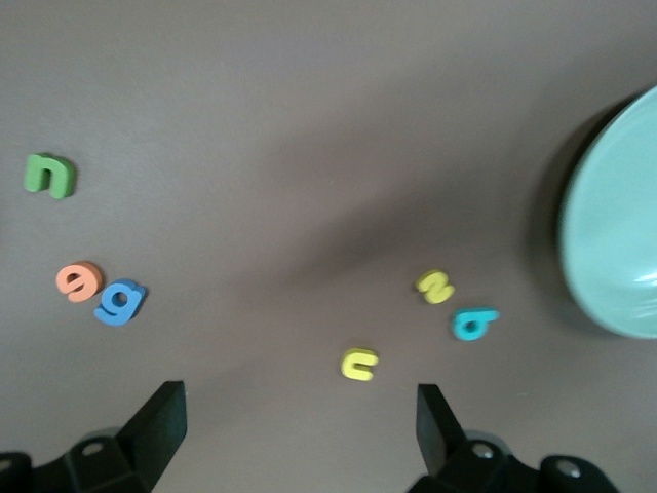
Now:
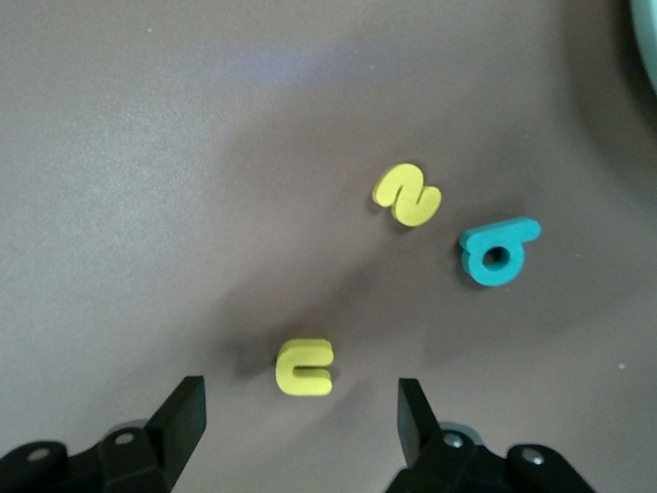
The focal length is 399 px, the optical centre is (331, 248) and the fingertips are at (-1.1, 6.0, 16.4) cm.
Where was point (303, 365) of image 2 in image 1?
[359, 363]
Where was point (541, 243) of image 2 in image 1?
[497, 323]
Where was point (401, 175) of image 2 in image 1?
[436, 277]
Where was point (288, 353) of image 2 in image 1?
[351, 355]
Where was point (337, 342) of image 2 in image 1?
[379, 354]
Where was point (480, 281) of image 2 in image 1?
[459, 337]
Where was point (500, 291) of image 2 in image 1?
[468, 343]
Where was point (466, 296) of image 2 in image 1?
[449, 343]
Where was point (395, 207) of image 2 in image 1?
[427, 292]
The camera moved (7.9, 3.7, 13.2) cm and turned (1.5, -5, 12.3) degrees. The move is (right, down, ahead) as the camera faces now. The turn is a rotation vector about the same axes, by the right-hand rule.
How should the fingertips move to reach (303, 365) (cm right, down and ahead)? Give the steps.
Same point in image 1: (359, 363)
Lens distortion: small
Without the rotation = (359, 363) rotated by (-1.5, 5, -12.3) degrees = (420, 363)
Disparity in x = 420 − 303 = 117 px
Pixels from centre = 420 − 331 = 89 px
Depth = (focal length × move right − pixels from centre × move ahead) / disparity = (399 × 7.9 − 89 × 13.2) / 117 = (3152.1 − 1174.8) / 117 = 1977.3 / 117 = 16.9 cm
Right of the camera = (x − centre x) × depth / focal length = (303 − 331) × 16.9 / 399 = -1.2 cm
Down from the camera = (y − centre y) × depth / focal length = (365 − 248) × 16.9 / 399 = 5.0 cm
From the fingertips = (right, down, depth) − fingertips = (-1.2, 5.0, 16.9) − (-1.1, 6.0, 16.4) = (-0.1, -1.0, 0.5) cm
If I closed now, would that point be between the fingertips? maybe
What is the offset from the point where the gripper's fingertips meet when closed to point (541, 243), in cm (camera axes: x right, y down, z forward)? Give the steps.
Same point in image 1: (497, 323)
Lens distortion: small
Without the rotation = (497, 323) rotated by (-1.5, 5, -12.3) degrees = (554, 295)
Disparity in y = 295 − 243 = 52 px
Pixels from centre = 295 − 248 = 47 px
Depth = (focal length × move down − pixels from centre × move ahead) / disparity = (399 × 3.7 − 47 × 13.2) / 52 = (1476.3 − 620.4) / 52 = 855.9 / 52 = 16.5 cm
Right of the camera = (x − centre x) × depth / focal length = (541 − 331) × 16.5 / 399 = 8.7 cm
Down from the camera = (y − centre y) × depth / focal length = (243 − 248) × 16.5 / 399 = -0.2 cm
From the fingertips = (right, down, depth) − fingertips = (8.7, -0.2, 16.5) − (-1.1, 6.0, 16.4) = (9.8, -6.2, 0.1) cm
If I closed now, would that point be between the fingertips? no
